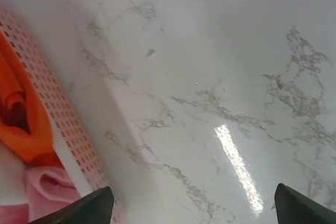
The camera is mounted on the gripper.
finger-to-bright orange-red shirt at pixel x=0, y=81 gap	0.16 m
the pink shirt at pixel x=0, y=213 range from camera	0.26 m
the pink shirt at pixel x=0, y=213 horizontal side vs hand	left
